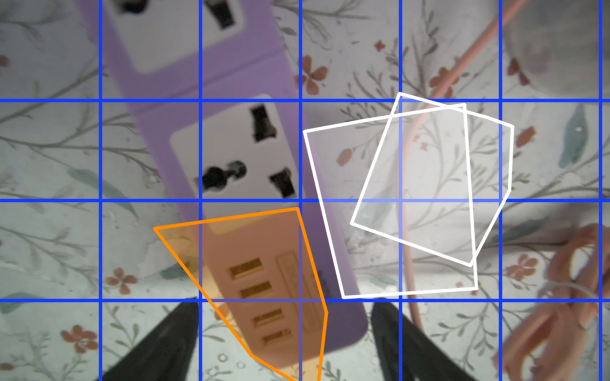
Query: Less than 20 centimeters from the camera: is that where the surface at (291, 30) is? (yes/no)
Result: Yes
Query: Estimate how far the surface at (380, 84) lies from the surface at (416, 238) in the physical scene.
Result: Roughly 6.9 centimeters
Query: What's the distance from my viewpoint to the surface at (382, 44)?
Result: Roughly 8.3 centimeters
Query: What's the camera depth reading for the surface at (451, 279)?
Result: Roughly 10.8 centimeters
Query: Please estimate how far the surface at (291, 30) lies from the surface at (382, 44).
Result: Roughly 3.6 centimeters
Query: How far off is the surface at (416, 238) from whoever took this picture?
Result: Roughly 10.2 centimeters
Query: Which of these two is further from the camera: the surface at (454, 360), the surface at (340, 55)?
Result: The surface at (454, 360)
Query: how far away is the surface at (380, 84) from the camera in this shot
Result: Roughly 8.6 centimeters
